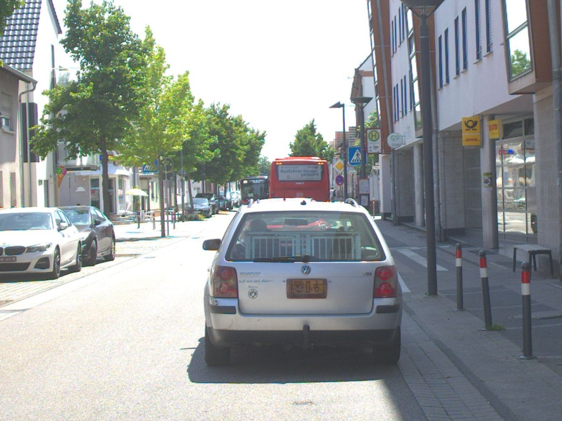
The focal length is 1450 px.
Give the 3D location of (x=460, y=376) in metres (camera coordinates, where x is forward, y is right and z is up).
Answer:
(11.79, 1.46, -1.35)

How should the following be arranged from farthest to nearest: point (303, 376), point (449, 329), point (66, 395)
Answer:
point (449, 329)
point (303, 376)
point (66, 395)

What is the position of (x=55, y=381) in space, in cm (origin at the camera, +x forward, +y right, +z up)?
(1198, -186, -141)

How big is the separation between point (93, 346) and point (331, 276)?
159 inches

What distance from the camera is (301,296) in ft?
38.3

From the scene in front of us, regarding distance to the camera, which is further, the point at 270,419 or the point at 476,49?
the point at 476,49

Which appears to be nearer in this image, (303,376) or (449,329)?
(303,376)

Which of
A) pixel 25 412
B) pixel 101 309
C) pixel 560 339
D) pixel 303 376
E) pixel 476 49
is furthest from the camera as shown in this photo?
pixel 476 49

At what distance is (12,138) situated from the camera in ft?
160

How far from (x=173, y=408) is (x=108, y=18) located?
102ft

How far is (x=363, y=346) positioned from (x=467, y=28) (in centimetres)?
2571

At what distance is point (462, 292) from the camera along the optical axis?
67.6 ft

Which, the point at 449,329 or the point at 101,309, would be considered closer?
the point at 449,329

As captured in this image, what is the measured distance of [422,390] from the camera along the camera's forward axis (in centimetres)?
1106

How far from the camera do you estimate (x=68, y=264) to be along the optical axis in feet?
94.5

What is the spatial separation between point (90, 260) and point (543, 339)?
20.1 m

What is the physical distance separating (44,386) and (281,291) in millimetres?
2079

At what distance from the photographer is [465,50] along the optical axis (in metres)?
37.1

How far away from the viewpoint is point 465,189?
136ft

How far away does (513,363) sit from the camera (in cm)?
1244

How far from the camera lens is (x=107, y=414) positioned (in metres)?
9.97

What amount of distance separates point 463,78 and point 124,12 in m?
9.87

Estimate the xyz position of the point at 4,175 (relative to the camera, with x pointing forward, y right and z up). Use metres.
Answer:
(47.05, -8.98, 1.14)
